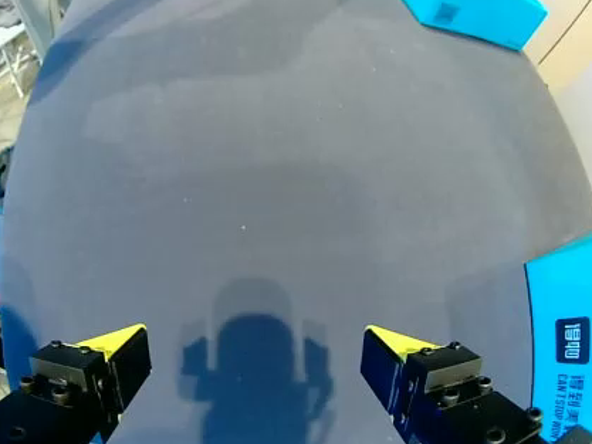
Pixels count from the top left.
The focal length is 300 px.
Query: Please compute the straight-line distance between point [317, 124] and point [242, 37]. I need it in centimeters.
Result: 17.1 cm or so.
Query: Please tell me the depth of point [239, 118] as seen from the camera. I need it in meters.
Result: I'd estimate 0.304 m.
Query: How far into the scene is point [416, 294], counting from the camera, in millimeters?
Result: Around 276 mm.
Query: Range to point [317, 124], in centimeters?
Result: Roughly 31.3 cm from the viewpoint.
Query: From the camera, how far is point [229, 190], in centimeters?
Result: It's about 28.0 cm away.
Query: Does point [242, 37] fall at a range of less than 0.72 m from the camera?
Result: yes
